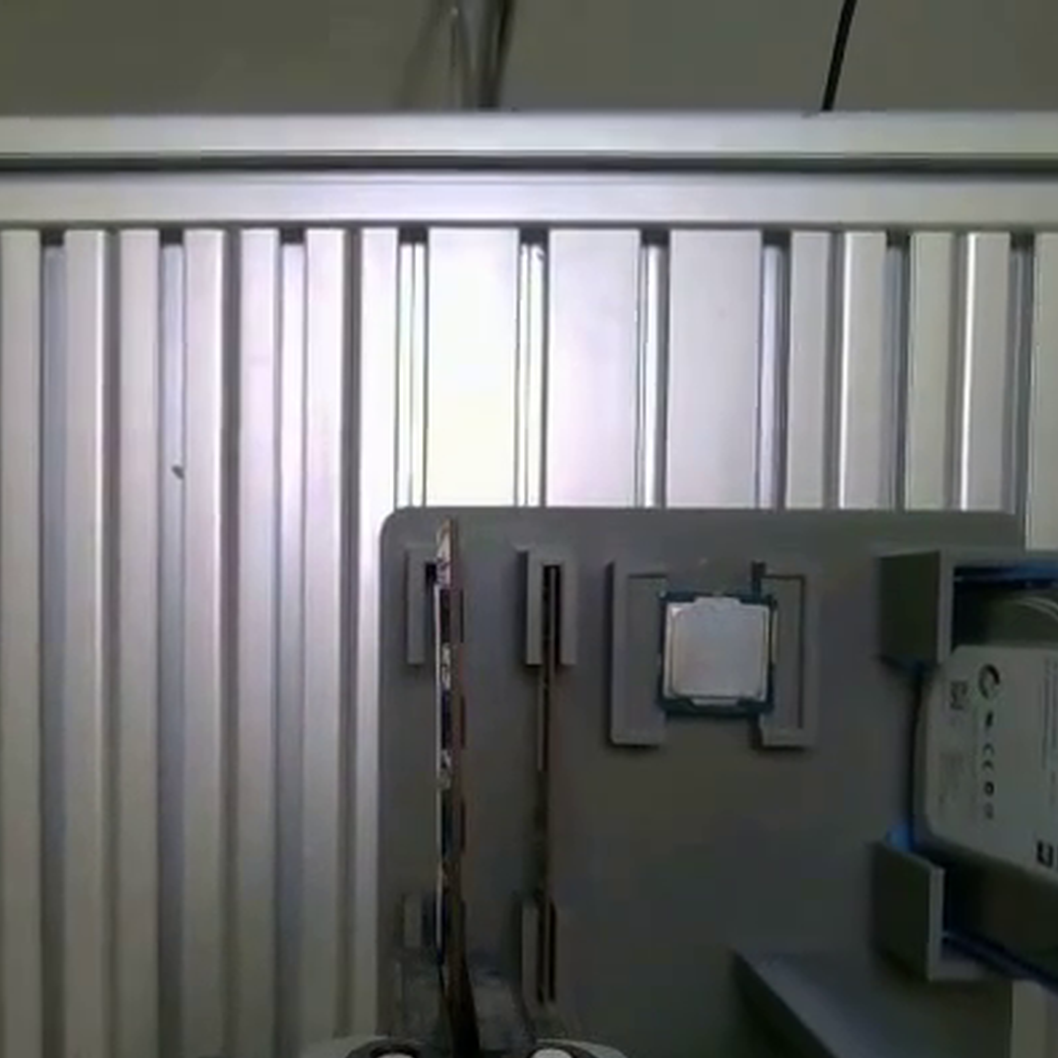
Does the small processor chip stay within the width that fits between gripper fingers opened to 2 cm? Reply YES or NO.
NO
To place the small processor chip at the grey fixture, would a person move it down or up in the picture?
down
